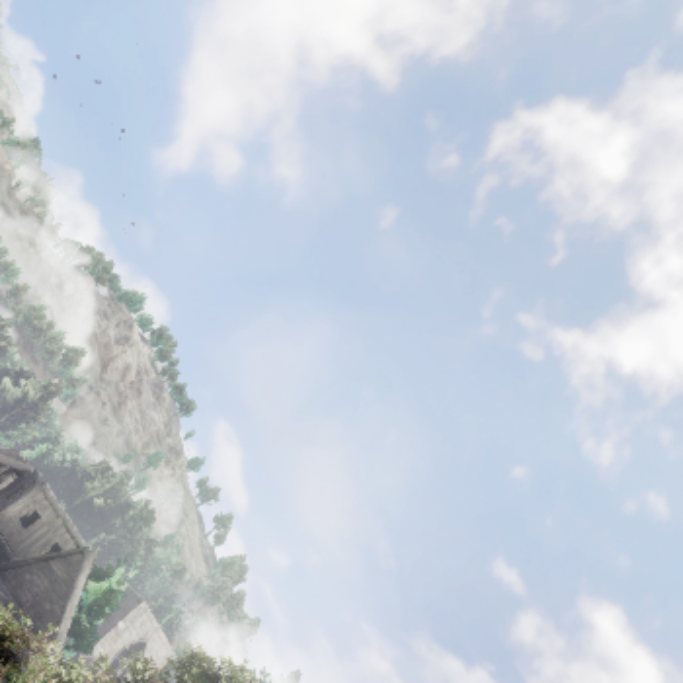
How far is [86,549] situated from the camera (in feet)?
85.3

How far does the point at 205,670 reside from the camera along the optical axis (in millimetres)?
17031

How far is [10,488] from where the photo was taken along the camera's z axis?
116ft

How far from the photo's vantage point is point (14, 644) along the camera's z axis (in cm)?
763

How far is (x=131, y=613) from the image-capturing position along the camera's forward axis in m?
53.6
